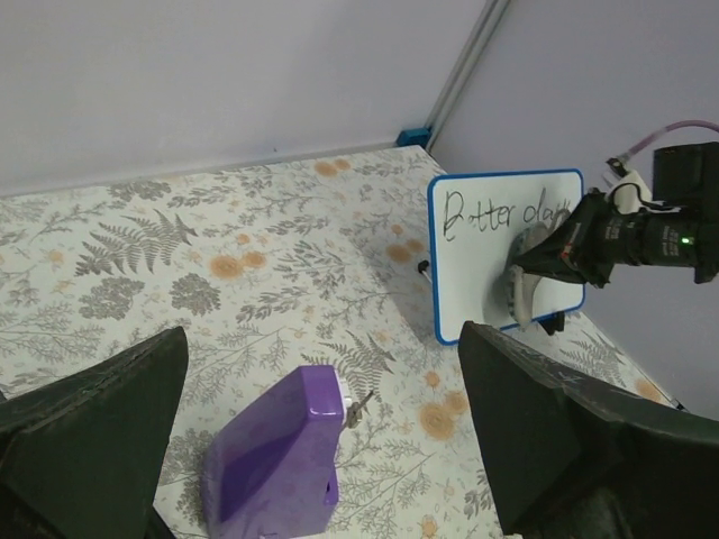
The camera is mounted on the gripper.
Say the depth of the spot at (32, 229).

53.5 centimetres

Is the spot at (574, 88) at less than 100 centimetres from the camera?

yes

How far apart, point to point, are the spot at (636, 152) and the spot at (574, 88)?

14.1 centimetres

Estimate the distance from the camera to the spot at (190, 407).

46.6 centimetres

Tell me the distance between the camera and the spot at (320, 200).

75.0 centimetres

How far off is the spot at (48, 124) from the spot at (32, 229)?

12.5 centimetres

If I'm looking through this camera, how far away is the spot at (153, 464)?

11.1 centimetres

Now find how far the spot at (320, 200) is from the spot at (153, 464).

65.7 centimetres

